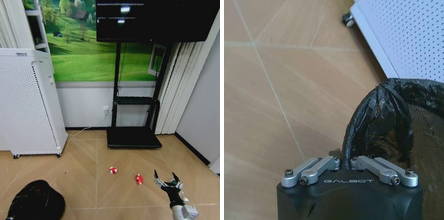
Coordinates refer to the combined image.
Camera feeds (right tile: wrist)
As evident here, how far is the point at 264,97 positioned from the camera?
0.45 metres

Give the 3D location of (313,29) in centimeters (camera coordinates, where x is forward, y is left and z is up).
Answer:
(69.2, 7.6, 30.7)

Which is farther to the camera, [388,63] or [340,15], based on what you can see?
[340,15]

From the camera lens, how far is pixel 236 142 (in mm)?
370

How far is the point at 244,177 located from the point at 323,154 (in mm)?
204

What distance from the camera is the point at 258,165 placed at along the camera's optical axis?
0.38m

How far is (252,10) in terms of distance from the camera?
53.8 cm

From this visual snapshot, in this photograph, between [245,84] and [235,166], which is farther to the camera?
[245,84]

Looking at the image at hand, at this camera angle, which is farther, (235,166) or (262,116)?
(262,116)

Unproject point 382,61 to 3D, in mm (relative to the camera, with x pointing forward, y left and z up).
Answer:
(785, -208, 209)

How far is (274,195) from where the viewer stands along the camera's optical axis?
1.229 ft

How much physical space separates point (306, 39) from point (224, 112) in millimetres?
390

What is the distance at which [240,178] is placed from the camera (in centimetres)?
34.8

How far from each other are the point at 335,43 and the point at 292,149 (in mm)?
497

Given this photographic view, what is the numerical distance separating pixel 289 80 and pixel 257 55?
0.346 ft

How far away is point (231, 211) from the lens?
0.32 m

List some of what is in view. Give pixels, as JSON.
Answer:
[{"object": "trash bin", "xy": [425, 138]}]

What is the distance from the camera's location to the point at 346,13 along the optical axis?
36.05 inches
